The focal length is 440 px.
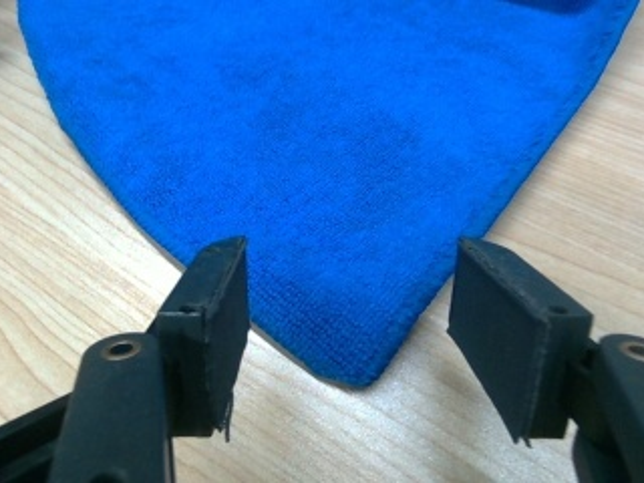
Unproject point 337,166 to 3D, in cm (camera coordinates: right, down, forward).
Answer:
(0.6, -2.8, 16.0)

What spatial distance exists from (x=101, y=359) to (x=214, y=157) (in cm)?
11.6

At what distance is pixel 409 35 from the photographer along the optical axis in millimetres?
198

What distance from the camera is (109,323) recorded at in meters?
0.14

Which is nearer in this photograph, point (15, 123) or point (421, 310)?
point (421, 310)

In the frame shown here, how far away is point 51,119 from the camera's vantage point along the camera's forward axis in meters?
0.19

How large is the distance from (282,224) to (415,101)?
0.250 feet

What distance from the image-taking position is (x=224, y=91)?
187 millimetres

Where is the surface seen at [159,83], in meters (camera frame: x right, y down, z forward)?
(-0.073, -0.071, 0.194)

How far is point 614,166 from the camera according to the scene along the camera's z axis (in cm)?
15.1

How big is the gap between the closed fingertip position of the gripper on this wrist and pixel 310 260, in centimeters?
2.9

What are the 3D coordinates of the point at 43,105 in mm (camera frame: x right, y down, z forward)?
(-129, -63, 199)

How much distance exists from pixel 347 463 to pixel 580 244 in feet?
0.32

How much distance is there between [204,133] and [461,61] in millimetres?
112

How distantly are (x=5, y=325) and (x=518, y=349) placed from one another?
152 millimetres

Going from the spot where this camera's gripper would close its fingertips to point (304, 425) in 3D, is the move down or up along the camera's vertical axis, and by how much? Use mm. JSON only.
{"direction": "down", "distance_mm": 43}

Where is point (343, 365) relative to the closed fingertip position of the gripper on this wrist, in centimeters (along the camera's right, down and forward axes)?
(-0.1, 2.8, 1.1)

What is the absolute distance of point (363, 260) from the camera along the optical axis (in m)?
0.14

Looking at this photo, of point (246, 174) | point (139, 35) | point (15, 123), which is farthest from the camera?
point (139, 35)

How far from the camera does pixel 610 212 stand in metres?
0.14

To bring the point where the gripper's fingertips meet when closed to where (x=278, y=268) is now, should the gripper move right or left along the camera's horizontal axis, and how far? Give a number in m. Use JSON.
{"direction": "left", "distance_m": 0.020}

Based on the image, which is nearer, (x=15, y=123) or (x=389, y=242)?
(x=389, y=242)

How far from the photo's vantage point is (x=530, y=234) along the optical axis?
140mm

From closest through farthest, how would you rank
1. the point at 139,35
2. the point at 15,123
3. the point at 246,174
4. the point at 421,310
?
1. the point at 421,310
2. the point at 246,174
3. the point at 15,123
4. the point at 139,35

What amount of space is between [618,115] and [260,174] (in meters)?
0.14

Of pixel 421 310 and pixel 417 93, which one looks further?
pixel 417 93

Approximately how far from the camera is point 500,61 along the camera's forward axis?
183 mm
